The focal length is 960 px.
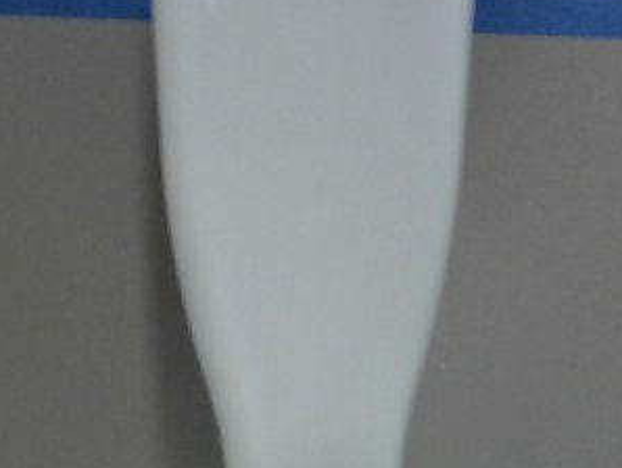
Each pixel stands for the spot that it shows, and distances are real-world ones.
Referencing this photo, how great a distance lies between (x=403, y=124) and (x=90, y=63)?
0.469 ft

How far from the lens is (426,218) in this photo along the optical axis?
0.431 ft

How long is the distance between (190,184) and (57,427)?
15.8cm

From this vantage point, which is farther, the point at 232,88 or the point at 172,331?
the point at 172,331

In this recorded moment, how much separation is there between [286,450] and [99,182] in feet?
0.473

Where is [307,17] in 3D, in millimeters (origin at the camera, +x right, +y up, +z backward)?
(-1, 27, -126)

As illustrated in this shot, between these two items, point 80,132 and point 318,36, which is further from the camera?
point 80,132

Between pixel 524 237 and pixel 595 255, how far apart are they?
0.064 feet

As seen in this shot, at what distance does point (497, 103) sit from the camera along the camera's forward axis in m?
0.257

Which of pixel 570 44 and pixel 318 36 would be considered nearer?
pixel 318 36

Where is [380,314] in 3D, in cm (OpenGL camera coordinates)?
(0.9, -1.1, -13.0)

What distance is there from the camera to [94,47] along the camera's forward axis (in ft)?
0.820

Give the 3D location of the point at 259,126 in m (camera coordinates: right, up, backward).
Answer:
(-0.007, 0.014, -0.126)

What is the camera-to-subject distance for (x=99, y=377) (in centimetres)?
26.3

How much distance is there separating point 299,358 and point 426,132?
0.034 meters

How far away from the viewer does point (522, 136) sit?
10.18 inches

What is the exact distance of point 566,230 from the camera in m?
0.263

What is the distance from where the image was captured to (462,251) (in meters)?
0.262

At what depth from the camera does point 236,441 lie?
0.130 metres

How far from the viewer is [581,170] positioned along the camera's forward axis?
26.1 centimetres

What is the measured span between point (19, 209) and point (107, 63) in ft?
0.149
